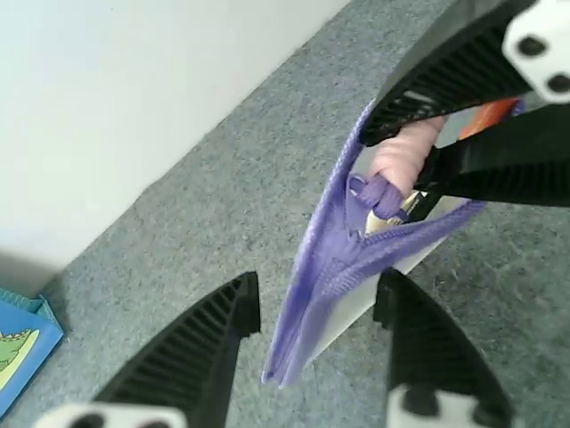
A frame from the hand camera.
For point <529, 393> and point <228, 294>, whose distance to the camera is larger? Point <529, 393> is the more distant one.
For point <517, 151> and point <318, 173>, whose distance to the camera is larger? Point <318, 173> is the more distant one.
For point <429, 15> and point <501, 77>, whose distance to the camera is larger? Point <429, 15> is the more distant one.
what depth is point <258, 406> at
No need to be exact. 12in.
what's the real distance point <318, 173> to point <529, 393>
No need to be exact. Around 9in.
